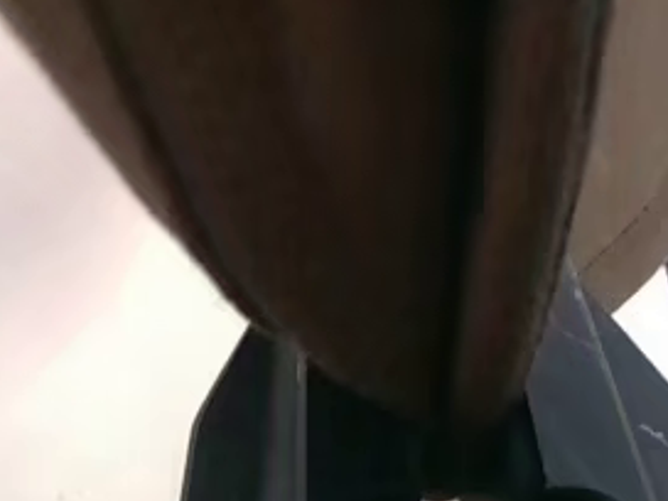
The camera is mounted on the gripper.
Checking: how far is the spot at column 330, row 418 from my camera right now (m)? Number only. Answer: 0.068
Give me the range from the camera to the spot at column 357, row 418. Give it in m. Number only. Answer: 0.068
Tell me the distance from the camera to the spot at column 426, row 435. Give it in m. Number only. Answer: 0.070
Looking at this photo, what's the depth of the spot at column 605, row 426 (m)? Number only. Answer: 0.067
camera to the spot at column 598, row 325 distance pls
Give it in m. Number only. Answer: 0.076
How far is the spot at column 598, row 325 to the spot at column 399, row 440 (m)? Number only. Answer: 0.019
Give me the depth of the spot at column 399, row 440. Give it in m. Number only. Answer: 0.067
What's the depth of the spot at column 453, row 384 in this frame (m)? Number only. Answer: 0.067
